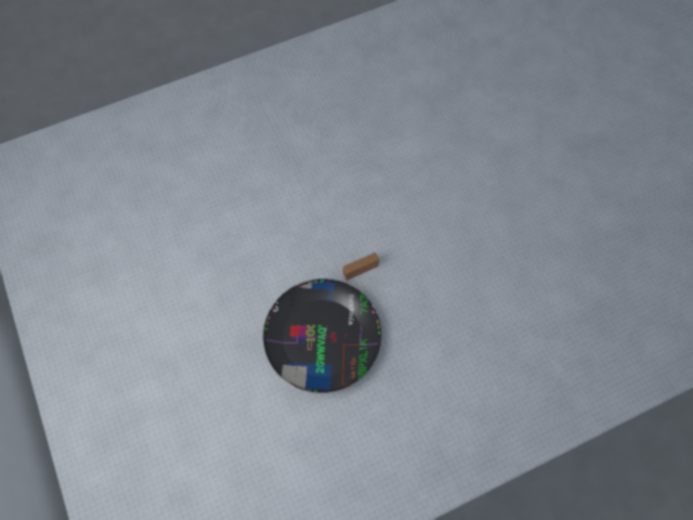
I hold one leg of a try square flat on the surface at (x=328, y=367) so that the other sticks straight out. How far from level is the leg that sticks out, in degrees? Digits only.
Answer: 90
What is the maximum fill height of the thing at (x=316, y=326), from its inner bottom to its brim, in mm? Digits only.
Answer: 22
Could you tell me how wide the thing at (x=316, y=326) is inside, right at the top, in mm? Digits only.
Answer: 206
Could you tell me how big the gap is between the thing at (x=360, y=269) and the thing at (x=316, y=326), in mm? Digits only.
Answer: 12
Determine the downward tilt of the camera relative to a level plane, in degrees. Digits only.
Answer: 67
